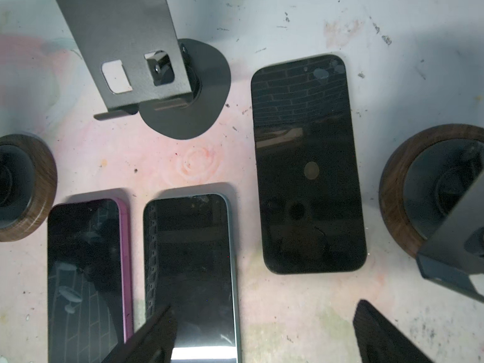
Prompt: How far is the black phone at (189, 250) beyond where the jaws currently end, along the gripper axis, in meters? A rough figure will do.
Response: 0.06 m more.

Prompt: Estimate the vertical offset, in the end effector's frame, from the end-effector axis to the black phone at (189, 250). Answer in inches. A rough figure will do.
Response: In the gripper's own frame, the vertical correction needed to align with the black phone at (189, 250) is 1 in down.

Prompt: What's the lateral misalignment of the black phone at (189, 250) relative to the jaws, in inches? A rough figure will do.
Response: For the black phone at (189, 250): 2 in to the left.

